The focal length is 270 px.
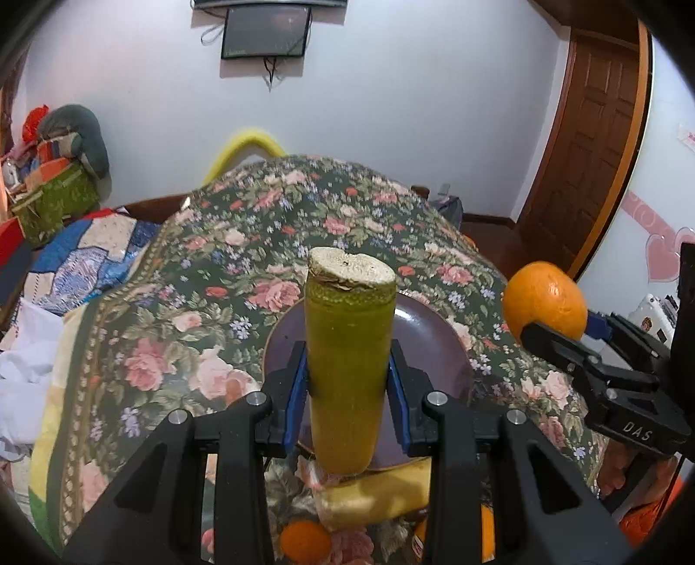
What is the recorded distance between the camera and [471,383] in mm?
222

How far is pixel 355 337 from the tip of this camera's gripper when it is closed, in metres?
0.05

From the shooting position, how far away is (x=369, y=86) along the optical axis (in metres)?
1.14

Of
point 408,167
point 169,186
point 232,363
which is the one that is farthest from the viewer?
point 408,167

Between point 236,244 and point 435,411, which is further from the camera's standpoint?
point 236,244

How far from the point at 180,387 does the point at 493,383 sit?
30.5 cm

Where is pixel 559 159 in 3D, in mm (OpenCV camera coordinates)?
(1612, -924, 1407)

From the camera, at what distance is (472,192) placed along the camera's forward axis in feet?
5.88

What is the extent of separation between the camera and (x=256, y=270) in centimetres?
36.4

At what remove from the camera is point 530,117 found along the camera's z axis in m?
1.40

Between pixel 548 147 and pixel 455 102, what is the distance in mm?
954

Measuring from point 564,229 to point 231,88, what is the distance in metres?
2.31

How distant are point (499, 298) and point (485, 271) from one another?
0.06 meters

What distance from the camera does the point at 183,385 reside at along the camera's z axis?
0.19 metres

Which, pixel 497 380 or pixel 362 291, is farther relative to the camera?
pixel 497 380

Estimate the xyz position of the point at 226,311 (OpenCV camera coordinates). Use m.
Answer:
(-0.130, 0.033, 0.261)

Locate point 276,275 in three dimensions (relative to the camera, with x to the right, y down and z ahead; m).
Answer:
(-0.095, -0.007, 0.348)

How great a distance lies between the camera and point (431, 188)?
66.29 inches

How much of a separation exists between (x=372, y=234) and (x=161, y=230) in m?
0.46

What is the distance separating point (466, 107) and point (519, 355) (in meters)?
1.66

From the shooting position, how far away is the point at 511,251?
1787 mm

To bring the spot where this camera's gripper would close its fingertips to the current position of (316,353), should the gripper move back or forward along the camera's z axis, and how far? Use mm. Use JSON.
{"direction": "back", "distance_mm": 41}

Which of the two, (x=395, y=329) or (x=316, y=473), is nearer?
(x=316, y=473)

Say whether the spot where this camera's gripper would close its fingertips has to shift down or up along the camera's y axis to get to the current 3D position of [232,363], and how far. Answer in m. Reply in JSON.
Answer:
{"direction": "down", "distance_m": 0.041}

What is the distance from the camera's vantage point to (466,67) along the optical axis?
3.644 feet

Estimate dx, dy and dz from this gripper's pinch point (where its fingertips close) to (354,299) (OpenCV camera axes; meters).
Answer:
(0.002, -0.029, -0.051)

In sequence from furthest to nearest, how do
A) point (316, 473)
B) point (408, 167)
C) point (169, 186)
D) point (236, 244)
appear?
point (408, 167)
point (169, 186)
point (236, 244)
point (316, 473)
